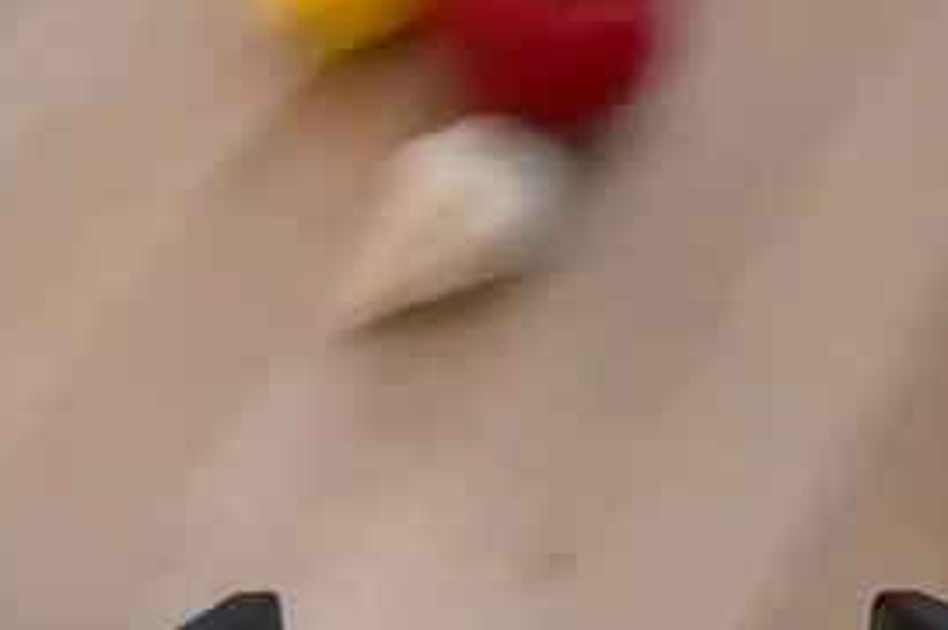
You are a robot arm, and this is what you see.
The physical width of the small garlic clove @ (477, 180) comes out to 1.6 in.
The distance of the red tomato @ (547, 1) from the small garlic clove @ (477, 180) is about 1.8 in.
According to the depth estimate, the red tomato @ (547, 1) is 11.0 in from the camera.
